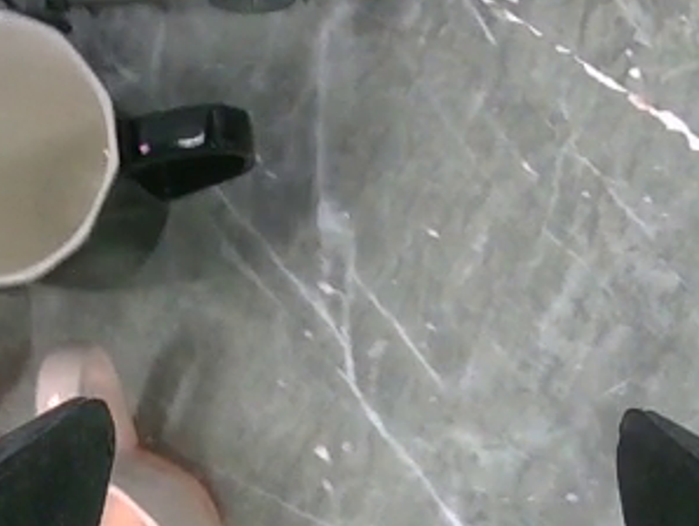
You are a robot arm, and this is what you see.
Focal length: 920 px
i need the depth for the spot at (360, 358)
A rough figure will do. Spell it out.
Answer:
Three hundred seventy-five millimetres
the depth at the spot at (566, 109)? A rough figure will do. Spell it out.
Answer:
Three hundred seventy-nine millimetres
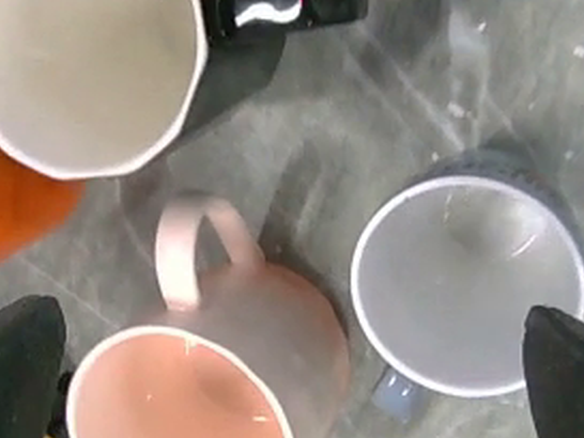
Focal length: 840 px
i need the depth for the spot at (182, 357)
A rough figure will do. Spell it out.
Answer:
Three hundred sixty-six millimetres
the depth at the spot at (264, 75)? A rough figure will do. Spell it out.
Answer:
Two hundred ninety-two millimetres
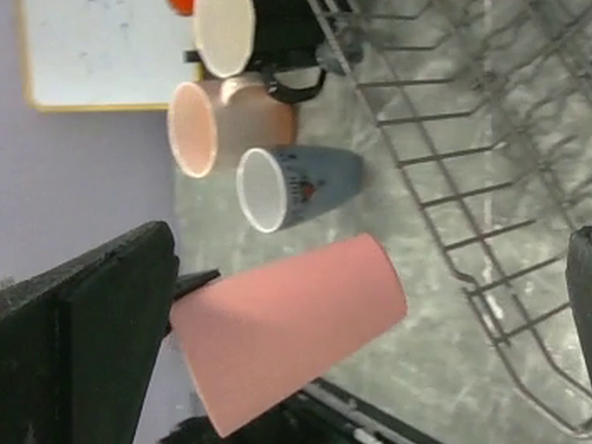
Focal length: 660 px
i need the depth for the spot at (22, 431)
A rough figure will do. Spell it out.
Answer:
Ninety-four millimetres
the depth at the spot at (483, 101)? A rough figure will do. Spell it out.
Answer:
Four hundred forty-five millimetres
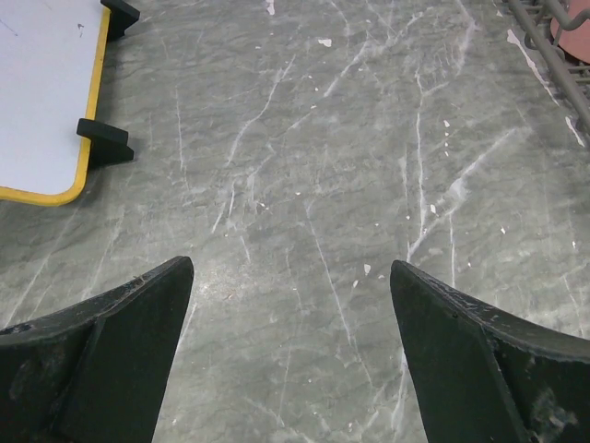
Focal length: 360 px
i need the depth for the spot at (316, 217)
A rough figure will do. Spell it out.
Answer:
Two hundred fifty-one millimetres
the depth at the spot at (552, 392)? A rough figure will do. Spell it out.
Answer:
Sixty-two millimetres
